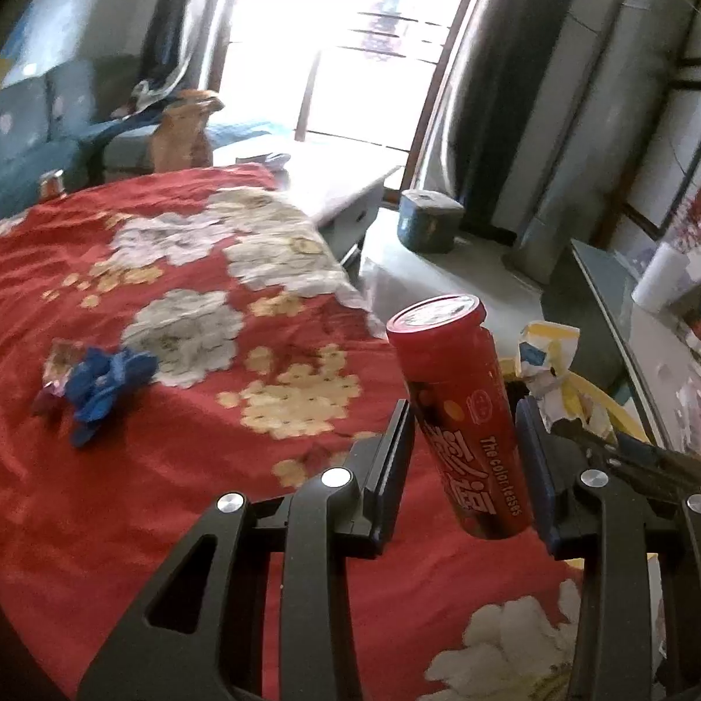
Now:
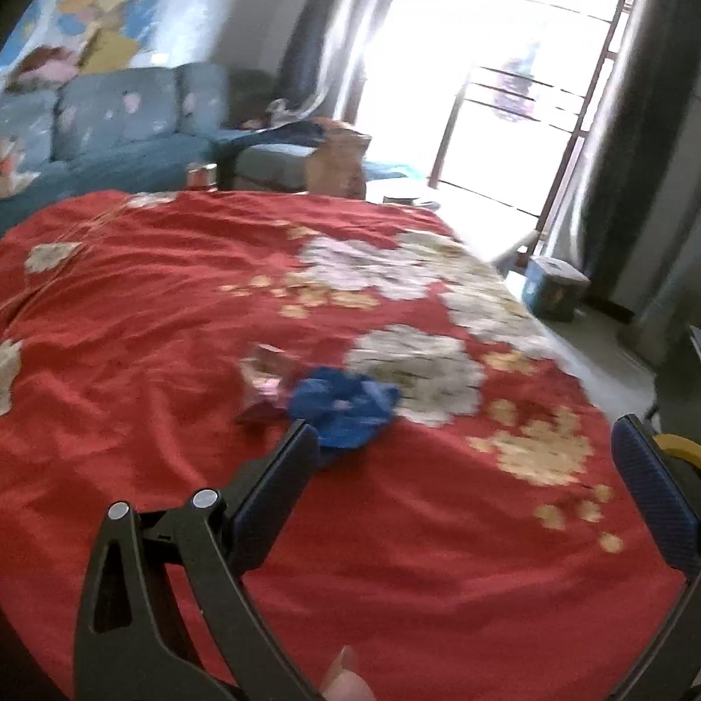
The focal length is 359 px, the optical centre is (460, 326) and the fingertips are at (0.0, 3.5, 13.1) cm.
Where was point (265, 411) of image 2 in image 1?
[50, 400]
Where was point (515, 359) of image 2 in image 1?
[281, 300]
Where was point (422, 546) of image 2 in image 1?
[158, 512]
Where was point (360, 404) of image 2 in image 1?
[109, 377]
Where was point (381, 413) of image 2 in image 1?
[114, 383]
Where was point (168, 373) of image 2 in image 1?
[2, 386]
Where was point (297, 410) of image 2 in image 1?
[69, 393]
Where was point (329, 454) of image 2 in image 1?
[91, 429]
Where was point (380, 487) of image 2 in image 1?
[133, 455]
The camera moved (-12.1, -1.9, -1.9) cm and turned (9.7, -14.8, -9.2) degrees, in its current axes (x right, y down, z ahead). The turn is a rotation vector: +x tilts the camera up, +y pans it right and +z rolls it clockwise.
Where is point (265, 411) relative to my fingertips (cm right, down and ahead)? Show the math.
Same point in image 1: (50, 400)
Lens distortion: too large to triangulate
Estimated depth ≈ 18.4 cm
Right of the camera ≈ -11.5 cm
Down from the camera ≈ 5.0 cm
Offset = (right, down, depth) - fingertips = (-11.5, 5.0, 18.4) - (0.0, 3.5, 13.1) = (-11.5, 1.5, 5.3) cm
If I closed now, would that point be between the fingertips? no
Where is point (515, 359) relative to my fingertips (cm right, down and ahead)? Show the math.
Same point in image 1: (281, 300)
Lens distortion: too large to triangulate
Estimated depth ≈ 32.0 cm
Right of the camera = (x - centre x) * depth / focal length = (515 - 460) * 32.0 / 359 = 4.9 cm
Down from the camera = (y - centre y) * depth / focal length = (359 - 326) * 32.0 / 359 = 2.9 cm
Offset = (right, down, depth) - fingertips = (4.9, 2.9, 32.0) - (0.0, 3.5, 13.1) = (4.9, -0.6, 18.9) cm
If I closed now, would that point be between the fingertips? no
